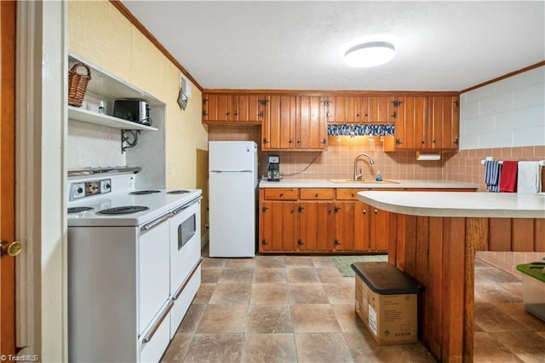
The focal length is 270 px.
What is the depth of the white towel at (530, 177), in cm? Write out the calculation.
Endpoints: (529, 161), (529, 193)
Actual size: about 33.6 cm
Size in pixels = 193 - 161 = 32 px
Depth = focal length * actual size / size in pixels = 270 * 33.6 / 32 = 283.5 cm
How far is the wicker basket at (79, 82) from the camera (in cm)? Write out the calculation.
Endpoints: (80, 62), (78, 107)
Actual size: about 24.6 cm
Size in pixels = sqrt((80 - 78)^2 + (107 - 62)^2) = 45 px
Depth = focal length * actual size / size in pixels = 270 * 24.6 / 45 = 147.6 cm
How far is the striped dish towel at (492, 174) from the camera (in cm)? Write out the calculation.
Endpoints: (492, 159), (491, 191)
Actual size: about 37.9 cm
Size in pixels = sqrt((492 - 491)^2 + (191 - 159)^2) = 32 px
Depth = focal length * actual size / size in pixels = 270 * 37.9 / 32 = 319.8 cm
